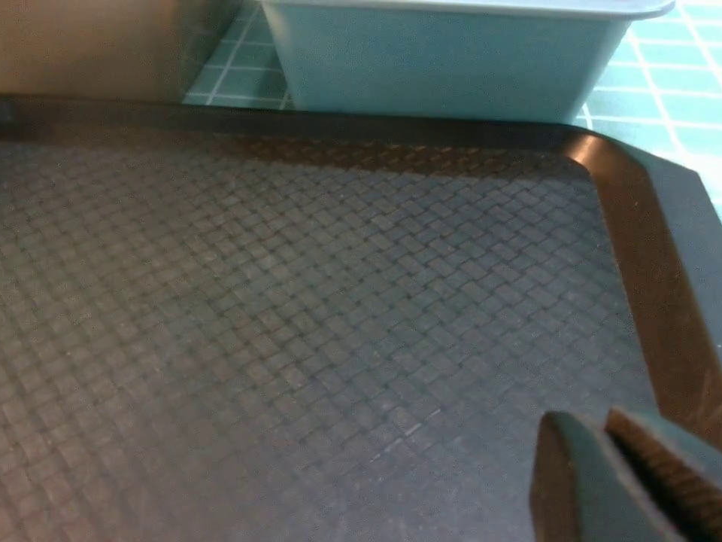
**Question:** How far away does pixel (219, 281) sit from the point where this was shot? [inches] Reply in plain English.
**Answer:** In this image, the depth of pixel (219, 281) is roughly 12 in.

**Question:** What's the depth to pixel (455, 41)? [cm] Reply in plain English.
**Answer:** Pixel (455, 41) is at a depth of 37 cm.

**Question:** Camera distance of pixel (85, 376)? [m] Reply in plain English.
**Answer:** The camera is separated from pixel (85, 376) by 0.27 m.

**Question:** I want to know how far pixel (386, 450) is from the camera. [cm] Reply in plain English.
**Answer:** In camera coordinates, pixel (386, 450) has a depth of 25 cm.

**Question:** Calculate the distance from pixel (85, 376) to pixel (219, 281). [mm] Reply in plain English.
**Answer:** Pixel (219, 281) lies at a distance from pixel (85, 376) of about 73 mm.

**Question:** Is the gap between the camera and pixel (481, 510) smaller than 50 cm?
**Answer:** yes

